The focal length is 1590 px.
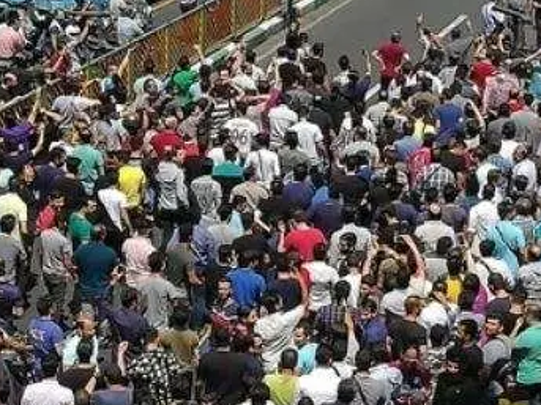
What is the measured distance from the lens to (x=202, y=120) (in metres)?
19.3

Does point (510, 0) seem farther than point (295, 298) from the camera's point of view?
Yes

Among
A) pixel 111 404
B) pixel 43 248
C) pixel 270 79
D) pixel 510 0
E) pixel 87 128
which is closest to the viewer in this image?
pixel 111 404

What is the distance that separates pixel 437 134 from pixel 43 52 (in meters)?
8.91

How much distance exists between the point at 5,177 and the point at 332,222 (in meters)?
3.58

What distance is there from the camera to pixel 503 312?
44.8 feet

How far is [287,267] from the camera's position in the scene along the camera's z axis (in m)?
14.2

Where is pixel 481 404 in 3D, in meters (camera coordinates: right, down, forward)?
(1.69, 1.62, 12.82)

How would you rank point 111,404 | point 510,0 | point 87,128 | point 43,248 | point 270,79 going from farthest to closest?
1. point 510,0
2. point 270,79
3. point 87,128
4. point 43,248
5. point 111,404

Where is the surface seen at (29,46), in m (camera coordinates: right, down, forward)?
(-3.96, -2.57, 25.88)

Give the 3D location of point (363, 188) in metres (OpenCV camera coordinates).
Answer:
(0.98, -0.15, 16.88)

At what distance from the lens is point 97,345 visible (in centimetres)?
1323

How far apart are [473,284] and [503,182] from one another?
3521mm

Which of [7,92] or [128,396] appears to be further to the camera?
[7,92]

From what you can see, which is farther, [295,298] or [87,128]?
[87,128]

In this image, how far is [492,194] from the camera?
16.5 metres

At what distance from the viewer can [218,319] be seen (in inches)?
542

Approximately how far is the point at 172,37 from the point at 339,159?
8.56 metres

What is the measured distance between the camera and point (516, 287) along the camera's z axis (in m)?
14.8

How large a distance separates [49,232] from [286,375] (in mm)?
3813

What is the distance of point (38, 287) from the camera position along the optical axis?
1821cm

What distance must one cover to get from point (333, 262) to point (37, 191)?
367cm

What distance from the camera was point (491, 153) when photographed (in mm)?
17953
